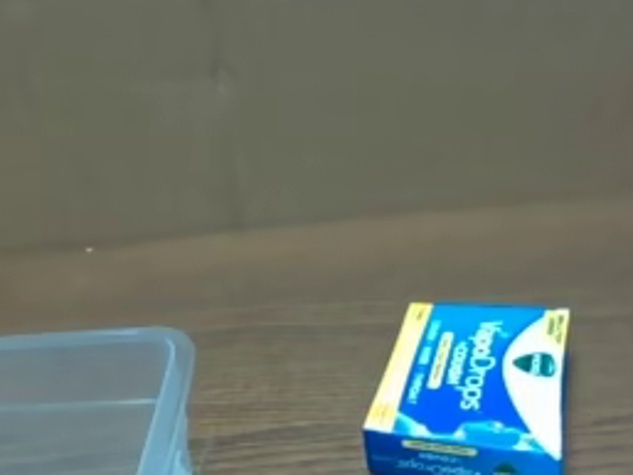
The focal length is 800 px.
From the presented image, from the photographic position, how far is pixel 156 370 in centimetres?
31.7

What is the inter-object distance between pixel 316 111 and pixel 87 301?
219 mm

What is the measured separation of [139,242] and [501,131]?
0.291 m

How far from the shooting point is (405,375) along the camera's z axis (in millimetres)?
390

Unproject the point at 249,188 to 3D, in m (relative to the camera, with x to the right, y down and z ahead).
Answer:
(-0.054, -0.038, 0.629)

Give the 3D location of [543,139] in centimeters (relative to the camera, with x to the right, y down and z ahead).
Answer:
(15.9, -7.0, 60.9)

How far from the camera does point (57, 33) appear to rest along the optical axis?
58.1 centimetres

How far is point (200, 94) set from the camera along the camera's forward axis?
23.60 inches

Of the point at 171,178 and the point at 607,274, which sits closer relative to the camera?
the point at 607,274

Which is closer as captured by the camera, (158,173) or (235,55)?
(235,55)

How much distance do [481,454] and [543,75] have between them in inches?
12.95

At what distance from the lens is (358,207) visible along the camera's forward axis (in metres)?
0.634

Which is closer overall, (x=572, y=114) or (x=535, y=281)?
(x=535, y=281)

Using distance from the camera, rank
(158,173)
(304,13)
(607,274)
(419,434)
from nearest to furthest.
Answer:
(419,434)
(607,274)
(304,13)
(158,173)

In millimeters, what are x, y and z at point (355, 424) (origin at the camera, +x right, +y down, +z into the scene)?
(18, 94, 407)

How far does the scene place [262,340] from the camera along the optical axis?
1.598 ft

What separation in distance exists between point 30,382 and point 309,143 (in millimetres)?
338

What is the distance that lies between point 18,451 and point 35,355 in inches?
2.02

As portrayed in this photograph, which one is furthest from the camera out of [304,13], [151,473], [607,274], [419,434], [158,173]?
[158,173]

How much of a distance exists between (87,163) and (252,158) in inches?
5.24

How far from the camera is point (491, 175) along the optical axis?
2.038 ft

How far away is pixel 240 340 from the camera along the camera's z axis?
1.606 feet

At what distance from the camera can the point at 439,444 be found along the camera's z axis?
0.351 metres
